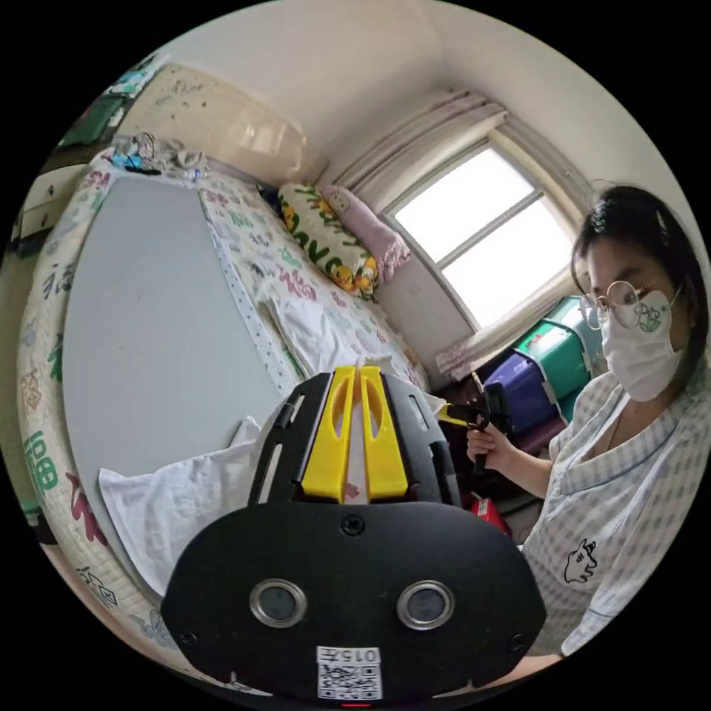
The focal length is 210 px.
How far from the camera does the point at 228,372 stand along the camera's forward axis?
0.433m

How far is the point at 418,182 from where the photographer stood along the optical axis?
5.492 feet

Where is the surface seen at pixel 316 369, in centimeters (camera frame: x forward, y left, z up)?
(68.3, 13.9, -2.3)

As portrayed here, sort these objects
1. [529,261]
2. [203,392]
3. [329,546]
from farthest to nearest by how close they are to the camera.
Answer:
[529,261] → [203,392] → [329,546]

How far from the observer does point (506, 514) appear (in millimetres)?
1055

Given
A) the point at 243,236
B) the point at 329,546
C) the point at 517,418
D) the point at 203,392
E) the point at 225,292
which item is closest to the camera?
the point at 329,546

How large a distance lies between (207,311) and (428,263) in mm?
1948

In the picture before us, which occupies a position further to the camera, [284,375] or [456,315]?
[456,315]

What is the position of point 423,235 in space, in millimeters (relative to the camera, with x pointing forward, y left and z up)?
(1909, -689, 1337)

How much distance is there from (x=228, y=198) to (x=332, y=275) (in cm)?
88.9

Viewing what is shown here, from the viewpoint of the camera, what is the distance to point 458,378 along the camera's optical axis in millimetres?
1594

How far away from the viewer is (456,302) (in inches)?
69.50

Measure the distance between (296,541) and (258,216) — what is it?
1.572 m

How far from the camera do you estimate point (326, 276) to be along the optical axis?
137.1 centimetres

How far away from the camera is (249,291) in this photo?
0.655 meters

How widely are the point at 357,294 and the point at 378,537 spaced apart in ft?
5.577

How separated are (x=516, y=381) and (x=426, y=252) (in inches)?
58.94

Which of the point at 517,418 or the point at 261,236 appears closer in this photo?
the point at 261,236

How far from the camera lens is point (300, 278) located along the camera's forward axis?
1.021 metres

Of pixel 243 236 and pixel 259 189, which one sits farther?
pixel 259 189

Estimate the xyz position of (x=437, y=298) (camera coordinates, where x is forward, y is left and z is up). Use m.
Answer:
(1.787, -0.729, 0.590)

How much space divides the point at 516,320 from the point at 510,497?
1.414m

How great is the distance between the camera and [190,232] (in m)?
0.544
